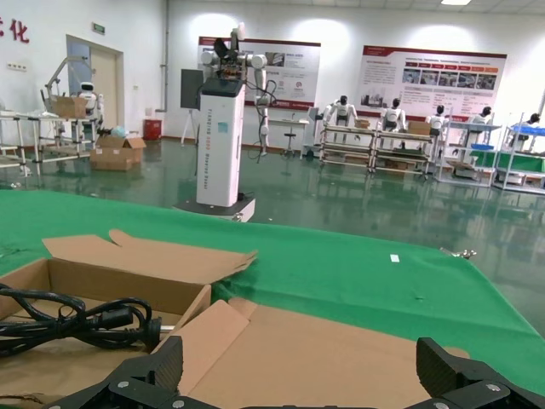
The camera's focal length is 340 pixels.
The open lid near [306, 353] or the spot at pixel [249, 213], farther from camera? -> The spot at pixel [249, 213]
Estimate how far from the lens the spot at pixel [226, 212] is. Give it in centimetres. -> 255 centimeters
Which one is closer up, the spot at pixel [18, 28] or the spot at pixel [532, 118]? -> The spot at pixel [18, 28]
